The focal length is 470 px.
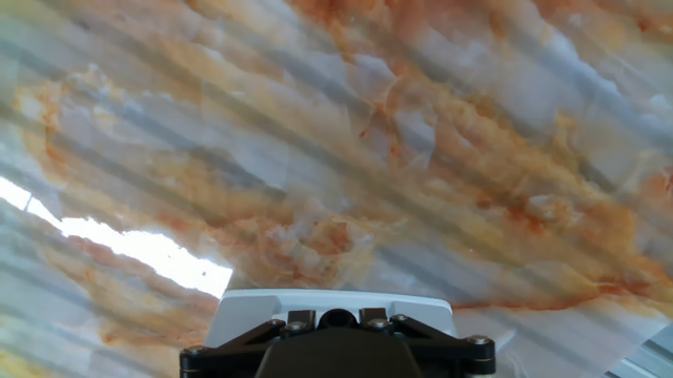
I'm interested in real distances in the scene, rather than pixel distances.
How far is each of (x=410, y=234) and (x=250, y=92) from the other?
0.464 feet

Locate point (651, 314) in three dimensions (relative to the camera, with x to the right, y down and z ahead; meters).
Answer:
(0.231, 0.088, 0.353)

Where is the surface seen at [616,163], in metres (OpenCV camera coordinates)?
(0.172, -0.020, 0.298)

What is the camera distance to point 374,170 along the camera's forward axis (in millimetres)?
306

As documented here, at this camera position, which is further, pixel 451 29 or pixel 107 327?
pixel 107 327

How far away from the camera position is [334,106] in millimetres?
287

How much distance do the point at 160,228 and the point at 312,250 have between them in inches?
4.21

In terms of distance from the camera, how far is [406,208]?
0.318 metres

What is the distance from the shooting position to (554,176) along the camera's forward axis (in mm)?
304

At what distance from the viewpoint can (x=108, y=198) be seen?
32.1cm

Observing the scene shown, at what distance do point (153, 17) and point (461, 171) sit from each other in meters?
0.204

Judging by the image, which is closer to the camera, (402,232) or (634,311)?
(402,232)

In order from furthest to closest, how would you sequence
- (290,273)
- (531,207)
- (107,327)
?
1. (107,327)
2. (290,273)
3. (531,207)

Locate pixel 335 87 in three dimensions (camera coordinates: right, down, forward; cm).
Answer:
(-0.3, -6.4, 28.2)

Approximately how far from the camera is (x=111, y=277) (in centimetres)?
35.2

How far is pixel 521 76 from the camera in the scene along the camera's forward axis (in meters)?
0.275

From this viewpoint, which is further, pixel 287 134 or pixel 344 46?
pixel 287 134

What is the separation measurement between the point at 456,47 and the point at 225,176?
16.4 cm

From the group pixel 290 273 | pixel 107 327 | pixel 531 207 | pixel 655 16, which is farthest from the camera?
pixel 107 327

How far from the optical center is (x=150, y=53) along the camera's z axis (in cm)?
27.6

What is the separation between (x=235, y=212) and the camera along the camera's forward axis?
0.323 metres

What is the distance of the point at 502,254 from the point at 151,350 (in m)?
0.282

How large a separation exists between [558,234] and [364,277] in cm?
13.6
